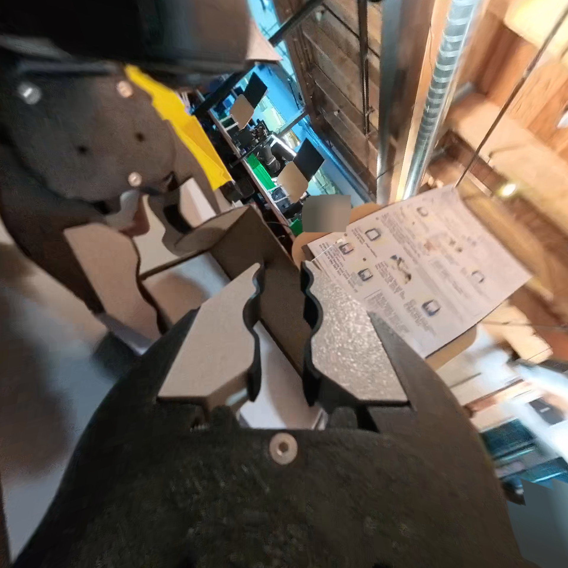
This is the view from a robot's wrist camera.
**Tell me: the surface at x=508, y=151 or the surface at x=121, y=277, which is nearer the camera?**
The surface at x=121, y=277

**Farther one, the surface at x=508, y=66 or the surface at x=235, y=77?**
The surface at x=508, y=66

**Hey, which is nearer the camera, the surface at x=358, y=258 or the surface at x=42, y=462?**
The surface at x=42, y=462

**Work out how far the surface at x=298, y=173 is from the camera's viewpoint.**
Around 2.1 m

